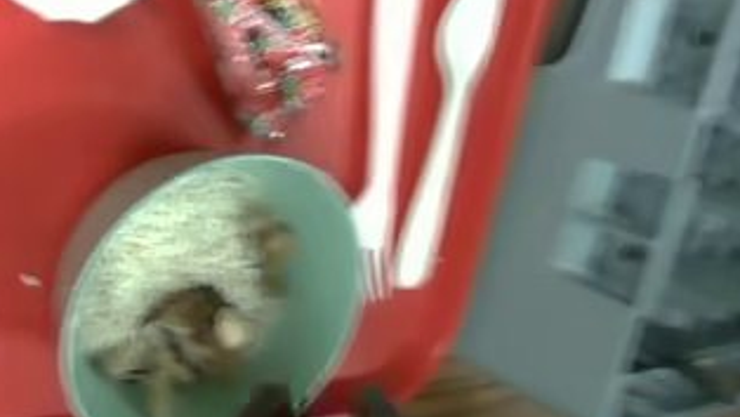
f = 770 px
From where the picture was taken, the spot at pixel column 31, row 413 is about 28.6 cm away.
The camera depth at the spot at pixel column 719, row 387 is 48.3 cm.
The spot at pixel column 1, row 352 and the spot at pixel column 260, row 314 sit about 10.1 cm from each other.
Between the spot at pixel column 260, row 314 and the spot at pixel column 71, row 163, the one closer to the camera is the spot at pixel column 71, row 163.
The straight-line distance between the spot at pixel column 175, row 354 and the spot at pixel column 357, row 34 is 15.1 cm.
Along the camera's viewing axis, the spot at pixel column 175, row 354 is 29.9 cm out.
Measured point to point, the spot at pixel column 31, row 413 and the spot at pixel column 71, row 163 are 9.8 cm apart.
